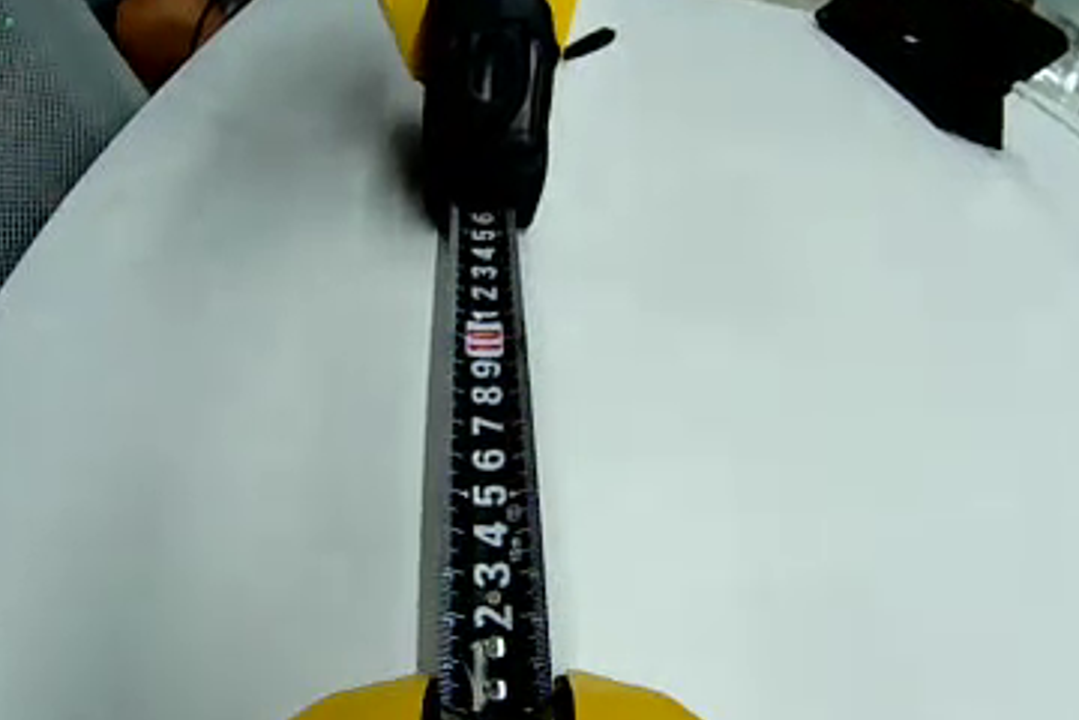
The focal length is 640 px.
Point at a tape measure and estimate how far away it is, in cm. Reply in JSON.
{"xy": [496, 634], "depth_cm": 12.5}
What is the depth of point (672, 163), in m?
0.278
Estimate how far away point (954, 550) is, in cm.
15.4
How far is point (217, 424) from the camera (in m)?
0.171
